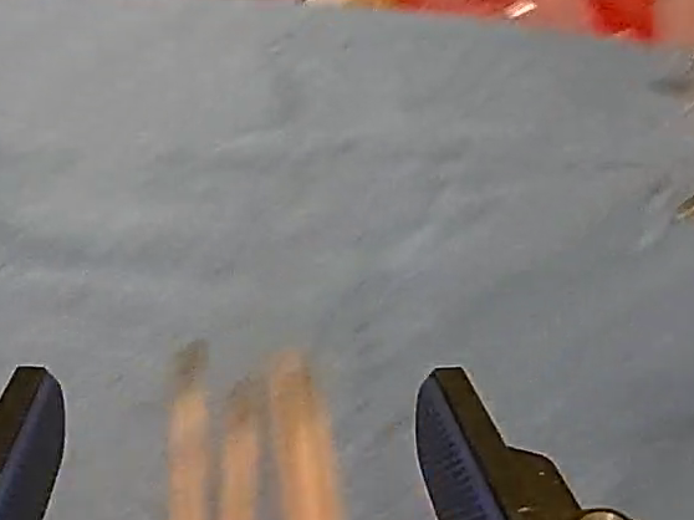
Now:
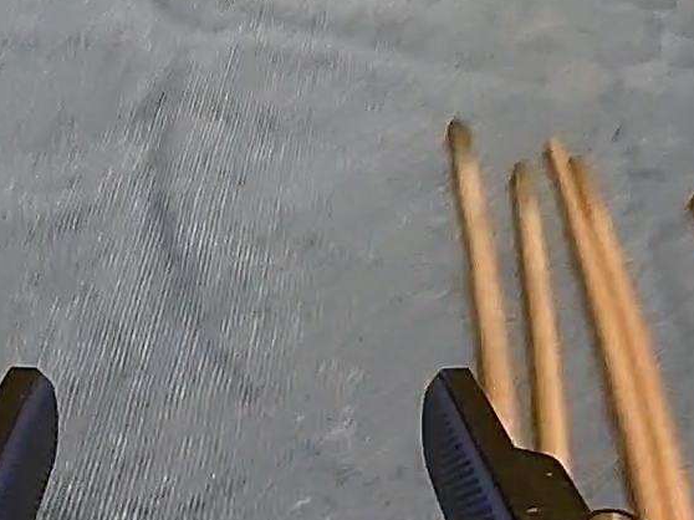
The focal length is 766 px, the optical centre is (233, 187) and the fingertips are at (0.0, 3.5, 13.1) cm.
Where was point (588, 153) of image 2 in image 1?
[319, 359]
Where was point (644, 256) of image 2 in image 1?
[363, 457]
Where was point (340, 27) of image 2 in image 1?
[104, 253]
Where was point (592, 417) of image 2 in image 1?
out of view
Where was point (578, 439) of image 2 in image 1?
out of view
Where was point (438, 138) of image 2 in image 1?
[172, 364]
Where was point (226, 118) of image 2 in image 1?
out of view
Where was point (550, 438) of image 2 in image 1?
out of view
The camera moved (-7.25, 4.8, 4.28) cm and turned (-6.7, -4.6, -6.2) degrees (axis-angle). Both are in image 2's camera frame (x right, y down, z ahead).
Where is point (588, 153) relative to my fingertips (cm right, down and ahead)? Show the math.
In image 1: (319, 359)
Lens distortion: too large to triangulate
Depth by eye ≈ 25.1 cm
Right of the camera ≈ 12.6 cm
Down from the camera ≈ -1.2 cm
From the fingertips = (right, down, depth) - fingertips = (12.6, -1.2, 25.1) - (0.0, 3.5, 13.1) = (12.6, -4.7, 12.0) cm
Between the fingers? no
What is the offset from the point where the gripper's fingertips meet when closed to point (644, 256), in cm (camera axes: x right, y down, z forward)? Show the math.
In image 1: (363, 457)
Lens distortion: too large to triangulate
Depth by eye ≈ 21.5 cm
Right of the camera ≈ 12.9 cm
Down from the camera ≈ 2.2 cm
From the fingertips = (right, down, depth) - fingertips = (12.9, 2.2, 21.5) - (0.0, 3.5, 13.1) = (12.9, -1.3, 8.4) cm
Between the fingers? no
